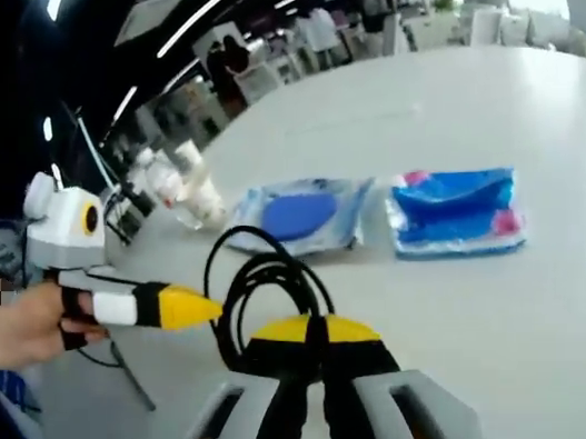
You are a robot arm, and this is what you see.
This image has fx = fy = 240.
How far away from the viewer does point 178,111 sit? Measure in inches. The depth is 155.7 in.
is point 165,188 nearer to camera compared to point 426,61 yes
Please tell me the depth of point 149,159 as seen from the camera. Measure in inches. 13.4 in or so.
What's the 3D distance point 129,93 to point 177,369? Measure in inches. Roughly 214.9 in.
